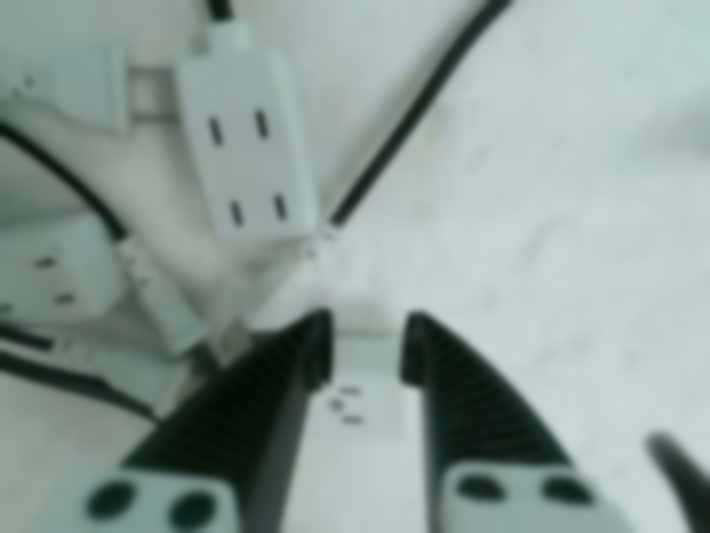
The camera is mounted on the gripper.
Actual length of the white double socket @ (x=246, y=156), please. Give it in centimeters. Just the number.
5.2
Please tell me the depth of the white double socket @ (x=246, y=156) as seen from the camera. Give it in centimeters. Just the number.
12.3
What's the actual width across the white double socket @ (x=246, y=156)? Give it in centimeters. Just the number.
2.8
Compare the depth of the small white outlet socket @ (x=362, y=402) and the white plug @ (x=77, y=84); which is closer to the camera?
white plug
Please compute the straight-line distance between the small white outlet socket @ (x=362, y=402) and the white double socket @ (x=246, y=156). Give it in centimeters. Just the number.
8.1
